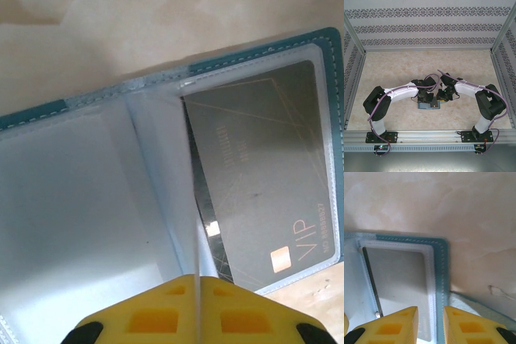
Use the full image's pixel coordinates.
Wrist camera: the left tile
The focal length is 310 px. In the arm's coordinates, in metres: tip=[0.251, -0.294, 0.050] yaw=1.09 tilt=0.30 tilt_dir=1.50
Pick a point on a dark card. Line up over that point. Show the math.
Dark card: pixel (265, 177)
Where the gripper would land: (177, 237)
Gap right in the picture ≈ 0.037 m
Gap up in the picture ≈ 0.023 m
Picture right, in the arm's axes = (cos(yaw), sin(yaw)) = (cos(1.09), sin(1.09)) = (0.462, 0.887)
Picture up, in the arm's axes = (-sin(yaw), cos(yaw)) = (-0.887, 0.462)
Move = gap right × picture right + gap up × picture up = 0.037 × (0.462, 0.887) + 0.023 × (-0.887, 0.462) = (-0.003, 0.043) m
Goal = tip + move = (0.251, -0.294) + (-0.003, 0.043) = (0.248, -0.251) m
Distance to move = √((-0.003)² + 0.043²) = 0.043 m
Lined up before moving (within 0.02 m)? 0.043 ≥ 0.02, so no
